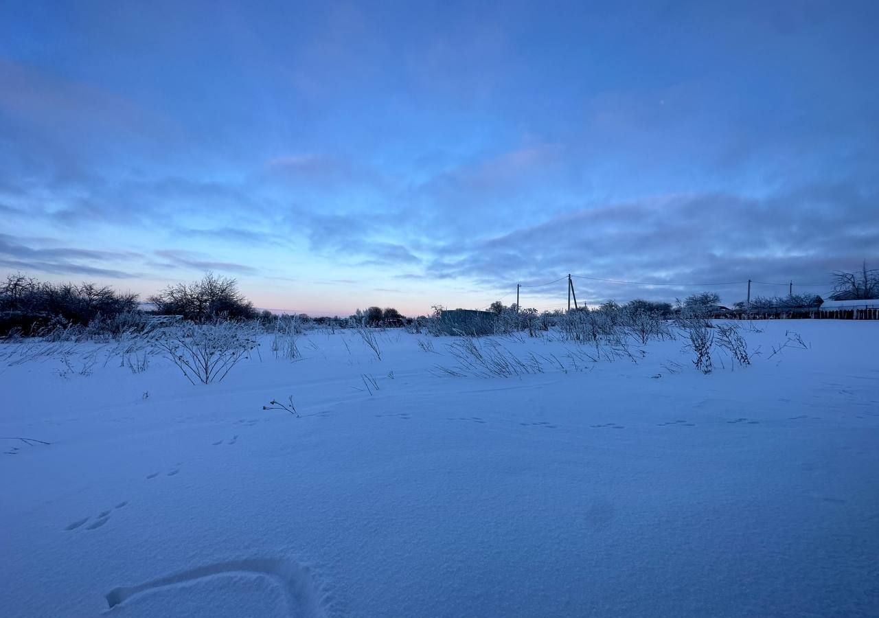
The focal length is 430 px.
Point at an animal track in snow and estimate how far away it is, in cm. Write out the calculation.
Position in the image: (97, 518)
Edges: (65, 529), (128, 502)
Span in pixels = sqrt((128 - 65)**2 + (529 - 502)**2) = 69 px
Real span ~ 39.9 cm
Distance = focal length * real span / span in pixels = 430 * 39.9 / 69 = 248.7 cm
